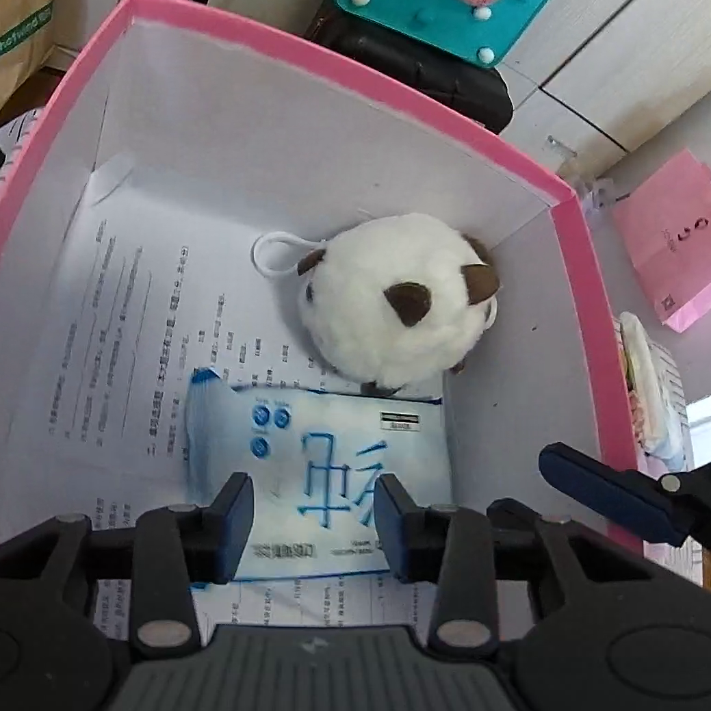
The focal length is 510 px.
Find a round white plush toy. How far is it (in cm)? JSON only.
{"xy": [391, 302], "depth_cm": 18.5}
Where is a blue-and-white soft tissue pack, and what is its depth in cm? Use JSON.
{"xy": [322, 473], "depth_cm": 20.4}
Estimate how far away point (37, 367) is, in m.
0.177
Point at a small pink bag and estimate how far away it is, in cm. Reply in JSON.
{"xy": [685, 247], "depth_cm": 78.0}
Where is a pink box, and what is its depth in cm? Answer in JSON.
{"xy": [1, 206], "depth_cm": 9.0}
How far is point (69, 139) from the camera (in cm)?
12.8
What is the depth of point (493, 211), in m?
0.217
